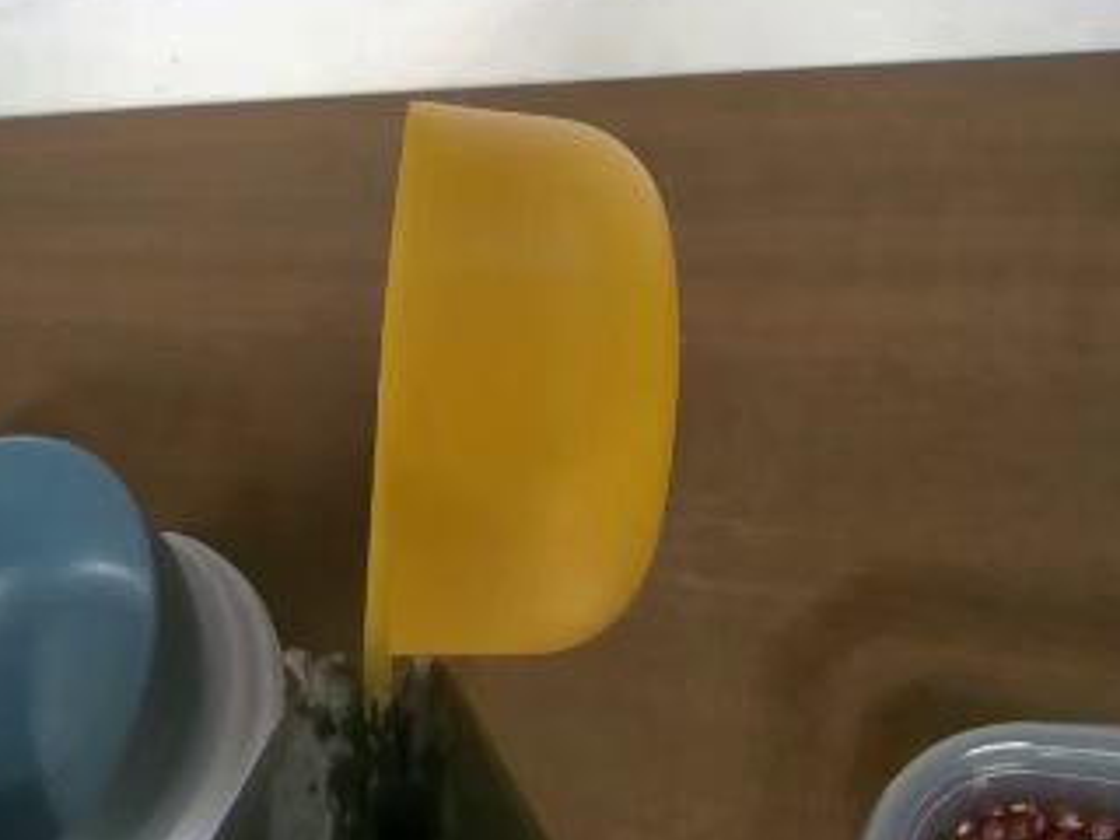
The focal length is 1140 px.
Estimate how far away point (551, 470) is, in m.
0.10
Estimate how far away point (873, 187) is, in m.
0.46
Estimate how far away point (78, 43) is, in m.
0.63
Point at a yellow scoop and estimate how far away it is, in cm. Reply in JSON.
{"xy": [526, 407], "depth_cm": 9.7}
